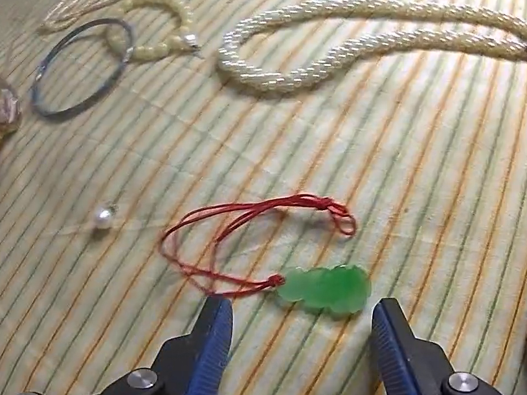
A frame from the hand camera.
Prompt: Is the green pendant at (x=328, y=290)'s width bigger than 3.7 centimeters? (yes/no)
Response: No

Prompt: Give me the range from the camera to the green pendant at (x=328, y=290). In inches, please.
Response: Roughly 5.2 inches

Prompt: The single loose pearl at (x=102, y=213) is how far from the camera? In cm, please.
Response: Roughly 14.6 centimeters

